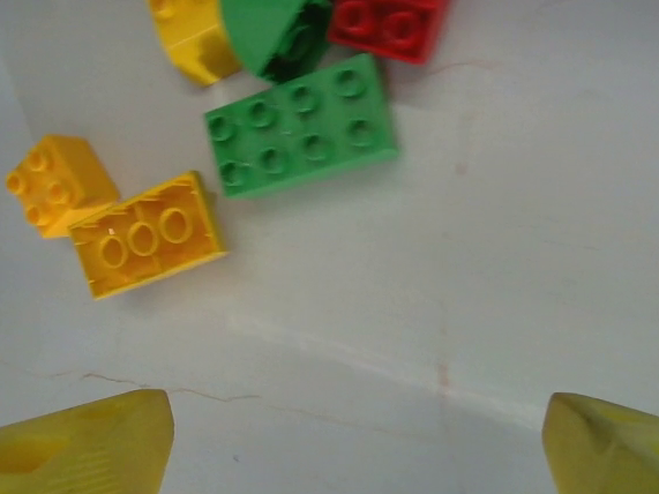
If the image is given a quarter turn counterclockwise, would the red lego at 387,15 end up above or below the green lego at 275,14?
above
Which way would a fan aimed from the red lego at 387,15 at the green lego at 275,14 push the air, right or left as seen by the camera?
left
